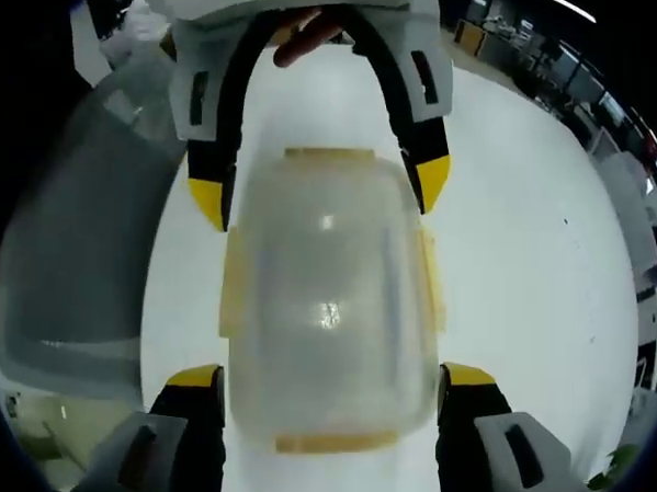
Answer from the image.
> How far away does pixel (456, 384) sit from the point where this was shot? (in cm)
7.1 cm.
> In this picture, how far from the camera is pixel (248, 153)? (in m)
0.243 m.
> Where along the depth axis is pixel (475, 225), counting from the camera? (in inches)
8.7 in.
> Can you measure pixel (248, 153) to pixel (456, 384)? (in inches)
10.9 in.
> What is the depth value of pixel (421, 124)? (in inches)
3.4 in.
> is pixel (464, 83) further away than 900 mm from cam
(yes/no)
No.
